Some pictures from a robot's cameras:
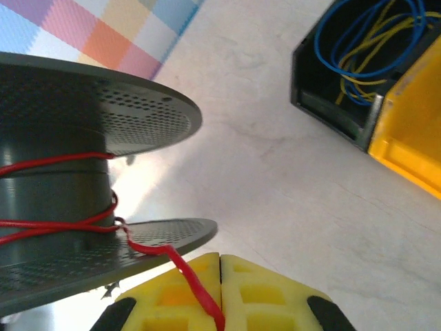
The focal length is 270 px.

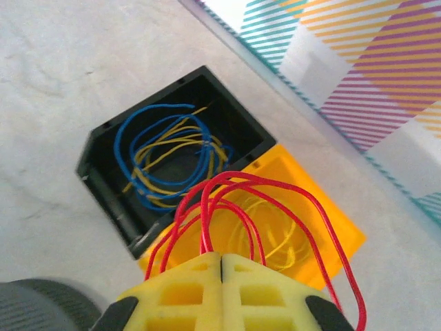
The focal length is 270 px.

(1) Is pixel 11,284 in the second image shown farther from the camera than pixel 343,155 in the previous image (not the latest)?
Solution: No
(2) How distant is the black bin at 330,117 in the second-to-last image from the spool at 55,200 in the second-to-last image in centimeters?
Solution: 26.6
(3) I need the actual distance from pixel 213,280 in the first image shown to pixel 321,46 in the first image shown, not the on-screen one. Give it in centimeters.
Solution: 30.0
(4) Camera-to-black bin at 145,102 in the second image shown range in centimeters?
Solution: 27.6
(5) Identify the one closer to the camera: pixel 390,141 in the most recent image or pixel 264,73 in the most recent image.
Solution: pixel 390,141 in the most recent image
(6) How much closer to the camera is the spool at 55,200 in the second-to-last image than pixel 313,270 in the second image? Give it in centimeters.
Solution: 11.5
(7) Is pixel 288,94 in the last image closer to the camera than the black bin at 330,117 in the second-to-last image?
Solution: No
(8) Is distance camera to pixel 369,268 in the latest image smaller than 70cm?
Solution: Yes
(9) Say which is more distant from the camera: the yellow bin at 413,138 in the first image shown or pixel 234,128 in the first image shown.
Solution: pixel 234,128 in the first image shown
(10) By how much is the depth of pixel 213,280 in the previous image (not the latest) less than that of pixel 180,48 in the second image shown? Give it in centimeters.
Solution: 33.3
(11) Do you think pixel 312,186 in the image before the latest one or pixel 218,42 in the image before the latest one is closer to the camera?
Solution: pixel 312,186 in the image before the latest one
